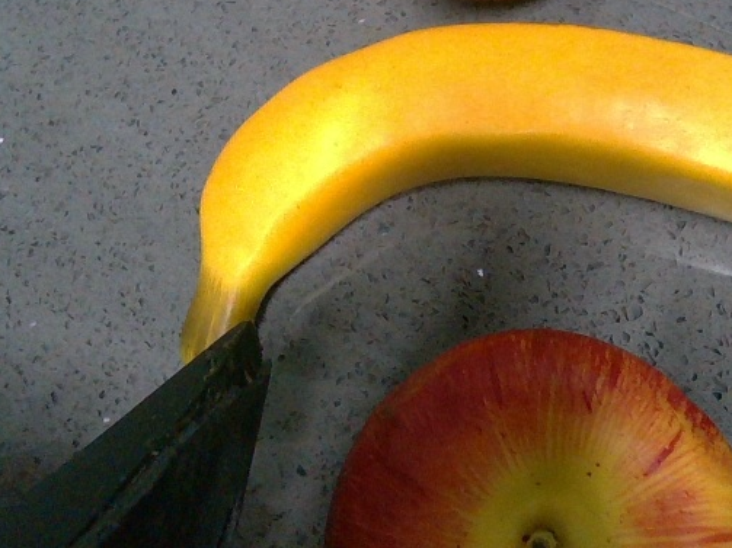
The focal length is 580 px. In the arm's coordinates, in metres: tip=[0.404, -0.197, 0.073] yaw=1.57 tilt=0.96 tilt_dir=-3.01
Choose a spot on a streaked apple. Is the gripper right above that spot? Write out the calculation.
Streaked apple: pixel (533, 438)
Going straight down, the gripper lands at: (491, 330)
Error right in the picture ≈ 0.007 m
Error up in the picture ≈ -0.018 m
Picture right, in the arm's axes = (cos(yaw), sin(yaw)) = (cos(1.57), sin(1.57)) = (0.001, 1.000)
Picture up, in the arm's axes = (-sin(yaw), cos(yaw)) = (-1.000, 0.001)
Move = error right × picture right + error up × picture up = 0.007 × (0.001, 1.000) + (-0.018) × (-1.000, 0.001) = (0.018, 0.007) m
New position = tip + move = (0.404, -0.197) + (0.018, 0.007) = (0.422, -0.190) m
Distance to move = √(0.018² + 0.007²) = 0.019 m
Lined up (within 0.02 m)? 0.019 < 0.02, so yes
